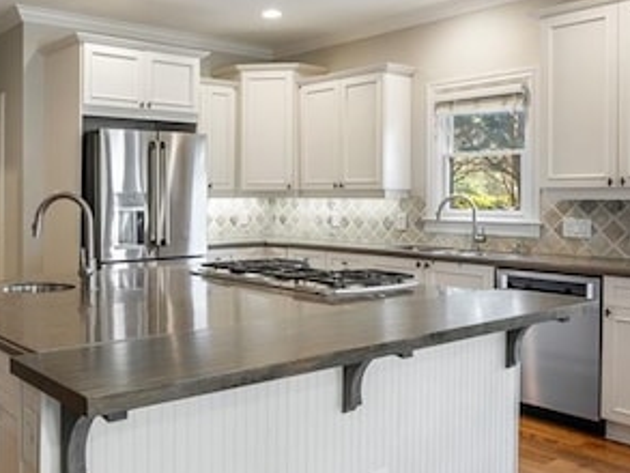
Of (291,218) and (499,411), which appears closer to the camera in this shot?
(499,411)

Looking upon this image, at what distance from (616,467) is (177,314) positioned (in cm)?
252

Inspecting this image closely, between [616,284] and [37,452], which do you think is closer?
[37,452]

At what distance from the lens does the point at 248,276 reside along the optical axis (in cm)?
270

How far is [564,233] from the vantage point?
454cm

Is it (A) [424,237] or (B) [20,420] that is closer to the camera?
(B) [20,420]

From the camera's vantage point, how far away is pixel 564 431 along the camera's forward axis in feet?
13.2

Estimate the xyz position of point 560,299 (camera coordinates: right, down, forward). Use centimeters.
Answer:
(79, 21, 245)

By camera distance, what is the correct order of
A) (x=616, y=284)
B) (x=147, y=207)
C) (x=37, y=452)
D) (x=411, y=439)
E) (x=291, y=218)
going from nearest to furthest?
(x=37, y=452) < (x=411, y=439) < (x=616, y=284) < (x=147, y=207) < (x=291, y=218)

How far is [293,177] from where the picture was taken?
5.72m

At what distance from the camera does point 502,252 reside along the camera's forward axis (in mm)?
4736

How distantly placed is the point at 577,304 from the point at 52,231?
3.50 meters

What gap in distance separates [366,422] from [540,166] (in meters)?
2.77

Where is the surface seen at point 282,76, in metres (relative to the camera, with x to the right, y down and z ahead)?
(-0.29, -1.36, 5.65)

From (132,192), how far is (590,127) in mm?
2823

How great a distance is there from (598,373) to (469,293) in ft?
5.46

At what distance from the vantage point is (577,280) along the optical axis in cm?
391

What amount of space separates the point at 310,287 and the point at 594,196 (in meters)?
2.36

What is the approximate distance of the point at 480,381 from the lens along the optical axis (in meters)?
2.56

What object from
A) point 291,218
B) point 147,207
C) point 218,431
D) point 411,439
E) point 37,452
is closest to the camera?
point 37,452

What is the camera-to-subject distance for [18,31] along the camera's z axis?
15.1 feet

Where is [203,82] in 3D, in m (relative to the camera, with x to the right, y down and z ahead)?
(-0.94, -1.28, 5.44)

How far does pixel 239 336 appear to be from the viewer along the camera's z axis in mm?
1683
